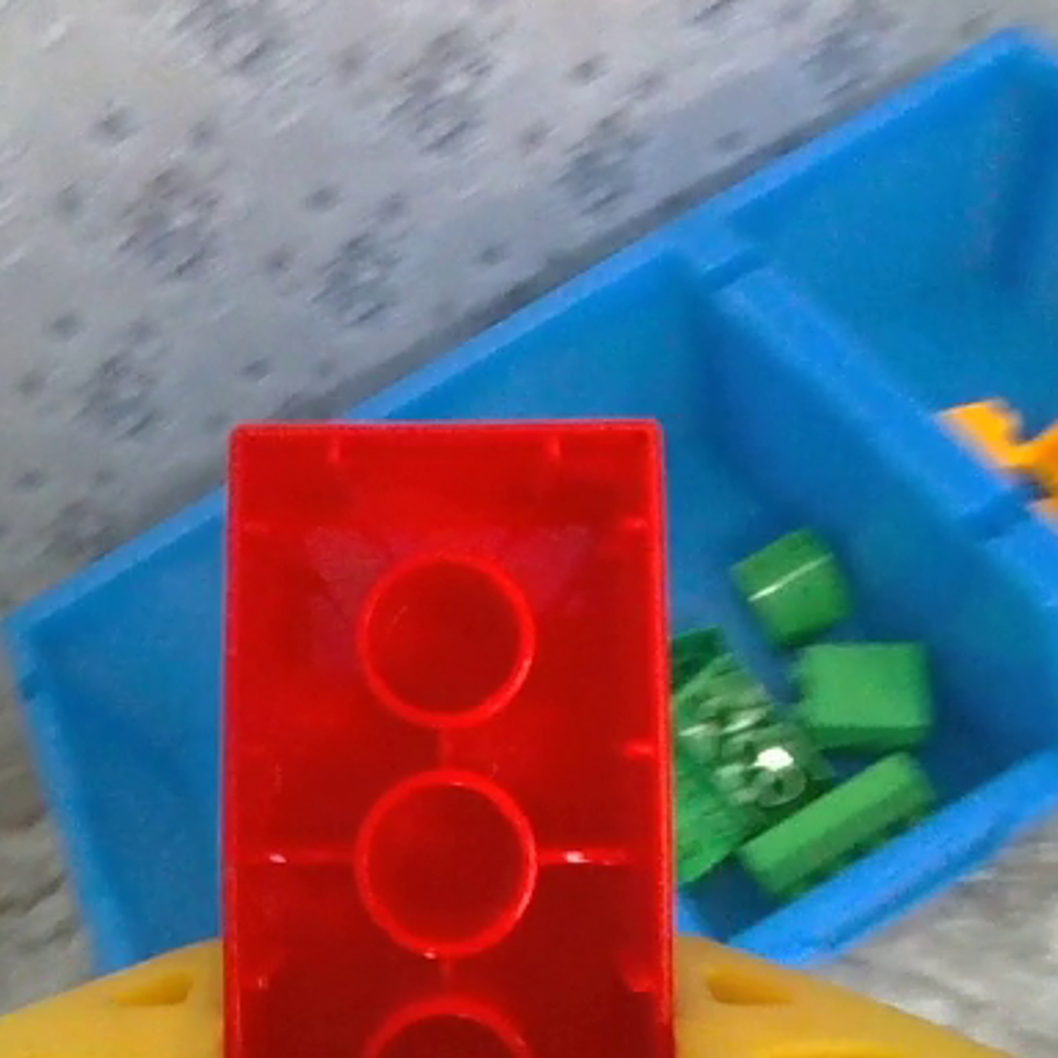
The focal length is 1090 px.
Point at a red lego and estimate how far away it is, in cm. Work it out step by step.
Pixel: (453, 1051)
Edge pixels: (224, 838), (668, 838)
Size in the image = 668 - 224 = 444 px
Actual size ≈ 2.7 cm
Distance from the camera = focal length × actual size / size in the image = 1090 × 2.7 / 444 = 6.6 cm
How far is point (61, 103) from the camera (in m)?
0.369
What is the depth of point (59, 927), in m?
0.468
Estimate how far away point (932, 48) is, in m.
0.471
